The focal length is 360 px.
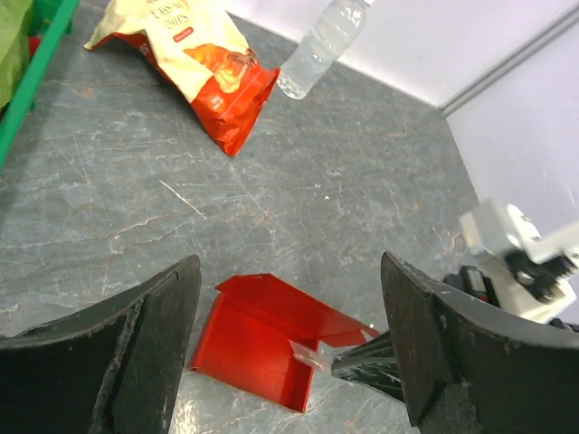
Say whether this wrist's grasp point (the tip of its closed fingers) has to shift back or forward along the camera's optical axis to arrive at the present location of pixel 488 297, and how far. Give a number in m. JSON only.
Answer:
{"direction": "forward", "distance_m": 0.071}

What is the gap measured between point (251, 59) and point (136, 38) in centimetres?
15.4

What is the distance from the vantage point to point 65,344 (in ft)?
0.204

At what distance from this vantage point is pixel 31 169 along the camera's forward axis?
1.126 feet

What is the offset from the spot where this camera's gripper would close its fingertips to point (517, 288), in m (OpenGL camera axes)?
(0.121, -0.019, -0.039)

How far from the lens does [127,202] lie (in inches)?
15.05

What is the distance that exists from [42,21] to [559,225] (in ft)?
3.107

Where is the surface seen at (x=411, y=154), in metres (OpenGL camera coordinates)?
(0.253, 0.139, -0.771)

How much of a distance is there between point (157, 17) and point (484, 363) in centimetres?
50.4

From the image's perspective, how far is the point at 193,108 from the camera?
17.62 inches

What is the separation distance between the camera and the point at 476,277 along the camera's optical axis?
0.765 ft

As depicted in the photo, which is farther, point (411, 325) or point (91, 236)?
point (91, 236)

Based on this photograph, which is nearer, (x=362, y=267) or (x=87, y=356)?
(x=87, y=356)

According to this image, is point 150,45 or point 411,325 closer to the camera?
point 411,325

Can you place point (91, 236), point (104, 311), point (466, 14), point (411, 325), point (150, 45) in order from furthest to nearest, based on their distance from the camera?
point (466, 14)
point (150, 45)
point (91, 236)
point (411, 325)
point (104, 311)

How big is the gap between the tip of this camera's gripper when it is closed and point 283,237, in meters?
0.332

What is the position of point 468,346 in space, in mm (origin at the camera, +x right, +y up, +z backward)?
(37, -28, -75)

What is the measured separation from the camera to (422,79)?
892 millimetres

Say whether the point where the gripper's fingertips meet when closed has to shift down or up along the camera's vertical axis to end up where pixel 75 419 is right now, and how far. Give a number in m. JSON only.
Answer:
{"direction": "down", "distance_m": 0.019}

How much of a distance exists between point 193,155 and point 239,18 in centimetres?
33.1

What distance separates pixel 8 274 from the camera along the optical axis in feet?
0.985

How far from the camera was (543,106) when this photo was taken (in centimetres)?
80.5

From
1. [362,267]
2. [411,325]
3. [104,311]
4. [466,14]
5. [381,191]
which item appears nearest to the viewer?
[104,311]

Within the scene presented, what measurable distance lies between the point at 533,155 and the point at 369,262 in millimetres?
544

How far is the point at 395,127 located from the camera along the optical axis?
78.1 cm

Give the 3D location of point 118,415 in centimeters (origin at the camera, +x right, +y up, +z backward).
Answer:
(-4.0, -4.5, -7.9)

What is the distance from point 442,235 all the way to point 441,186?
0.137m
